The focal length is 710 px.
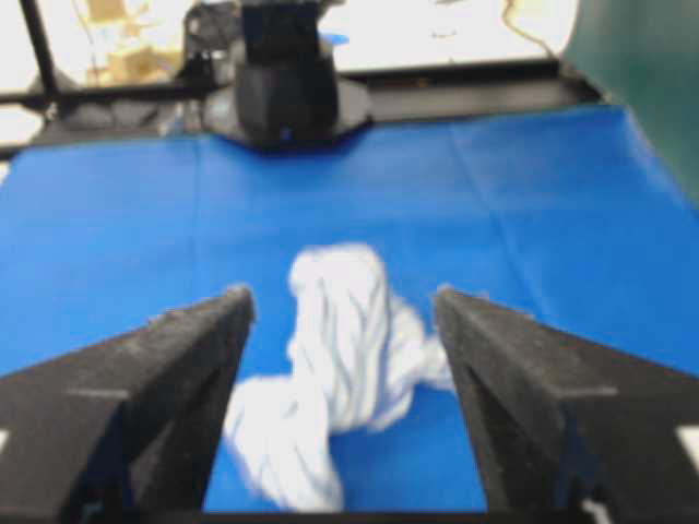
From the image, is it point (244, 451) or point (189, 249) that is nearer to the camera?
point (244, 451)

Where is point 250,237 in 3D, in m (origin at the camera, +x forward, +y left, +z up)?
(0.646, 0.086, 0.033)

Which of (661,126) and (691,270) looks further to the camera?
(661,126)

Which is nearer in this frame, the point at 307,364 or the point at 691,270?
the point at 307,364

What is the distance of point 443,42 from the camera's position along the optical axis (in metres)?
1.145

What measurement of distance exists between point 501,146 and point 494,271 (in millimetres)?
220

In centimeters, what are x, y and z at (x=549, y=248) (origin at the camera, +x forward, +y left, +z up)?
(62.0, -17.9, 2.2)

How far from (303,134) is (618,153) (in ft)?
1.101

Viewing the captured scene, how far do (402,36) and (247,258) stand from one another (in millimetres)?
689

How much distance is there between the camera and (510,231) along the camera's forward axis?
641 mm

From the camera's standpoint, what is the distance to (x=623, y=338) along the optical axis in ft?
1.736

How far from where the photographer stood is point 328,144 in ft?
2.539

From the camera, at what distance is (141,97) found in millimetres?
931

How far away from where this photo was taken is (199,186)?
0.723 meters

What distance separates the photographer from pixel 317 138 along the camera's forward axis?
768mm

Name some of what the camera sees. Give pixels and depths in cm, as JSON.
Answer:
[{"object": "towel", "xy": [332, 360], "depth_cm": 42.8}]

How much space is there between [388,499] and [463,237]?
28.5 cm

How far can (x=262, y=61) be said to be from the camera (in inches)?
29.78
